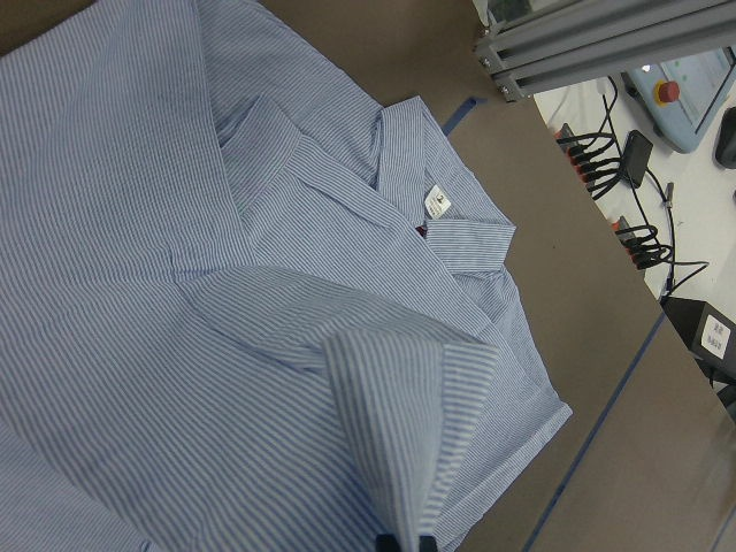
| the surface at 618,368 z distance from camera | 66 centimeters |
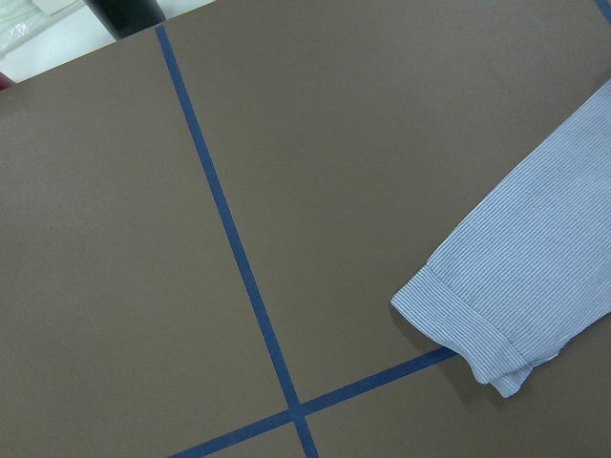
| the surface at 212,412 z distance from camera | 37 centimeters |
